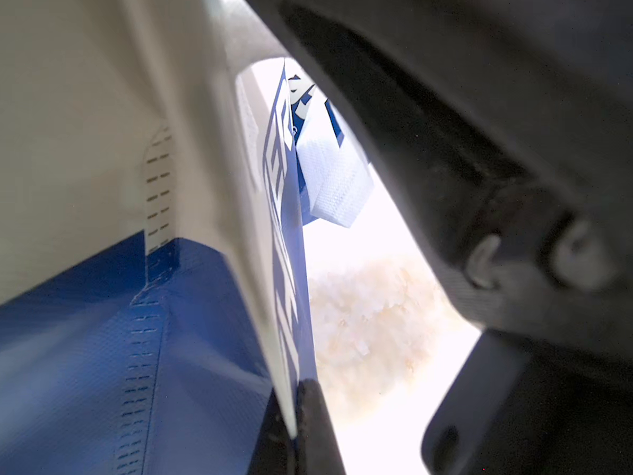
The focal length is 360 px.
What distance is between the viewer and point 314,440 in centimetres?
7.4

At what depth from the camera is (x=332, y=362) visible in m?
0.33

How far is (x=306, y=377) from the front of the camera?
9.6 cm

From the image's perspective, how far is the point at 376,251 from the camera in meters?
0.47

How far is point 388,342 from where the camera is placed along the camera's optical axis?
15.09 inches

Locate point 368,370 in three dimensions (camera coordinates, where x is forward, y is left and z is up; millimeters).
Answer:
(347, -46, -113)

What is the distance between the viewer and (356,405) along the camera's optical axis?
0.32 m

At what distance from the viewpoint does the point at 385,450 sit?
31.0 centimetres

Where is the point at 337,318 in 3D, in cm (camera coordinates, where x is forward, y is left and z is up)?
(36.3, -1.9, -7.2)

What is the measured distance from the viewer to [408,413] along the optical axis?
345 millimetres

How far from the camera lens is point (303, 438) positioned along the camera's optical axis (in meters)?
0.07

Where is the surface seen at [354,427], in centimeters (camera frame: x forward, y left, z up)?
(30.5, -2.9, -14.2)
